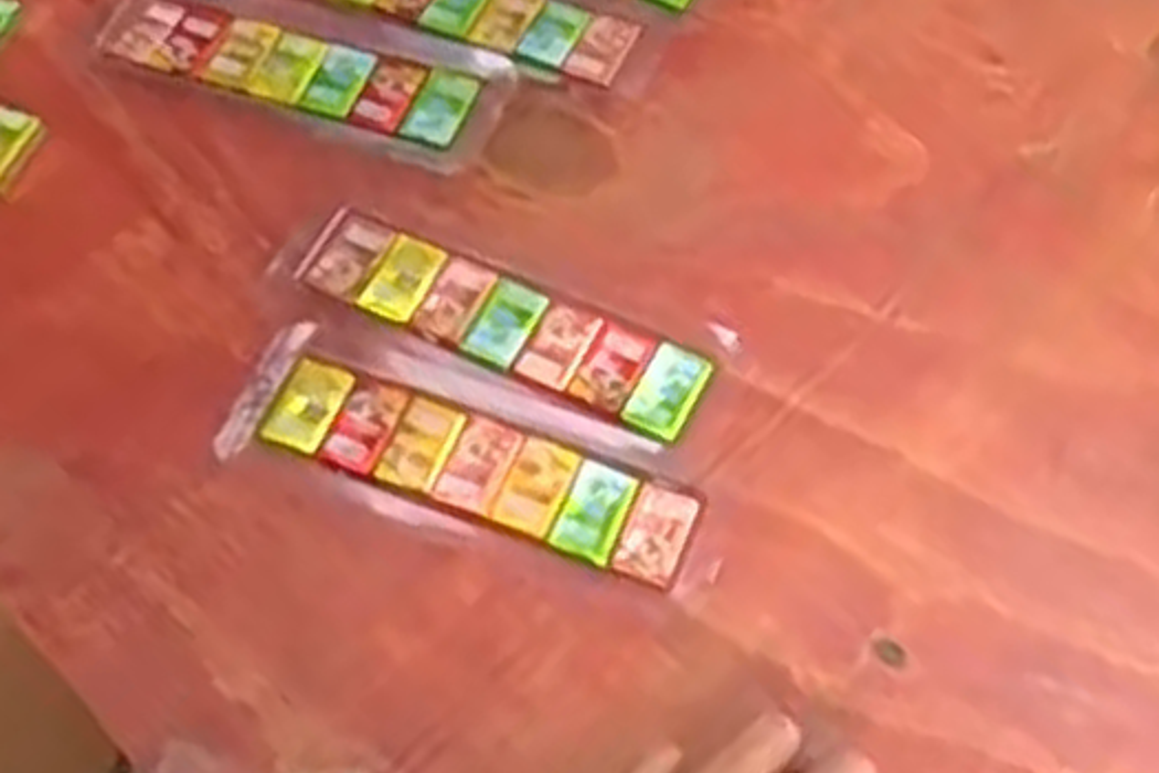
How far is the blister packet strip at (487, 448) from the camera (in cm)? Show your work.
Endpoints: (248, 383), (693, 532)
Real span ≈ 12.6 cm
Span in the image = √((693 - 248)² + (532 - 383)²) = 469 px
Focal length ≈ 1520 px
Distance = focal length · real span / span in the image = 1520 · 12.6 / 469 = 40.8 cm
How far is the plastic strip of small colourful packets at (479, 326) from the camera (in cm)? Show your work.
Endpoints: (315, 236), (696, 405)
Real span ≈ 11.7 cm
Span in the image = √((696 - 315)² + (405 - 236)²) = 417 px
Distance = focal length · real span / span in the image = 1520 · 11.7 / 417 = 42.6 cm
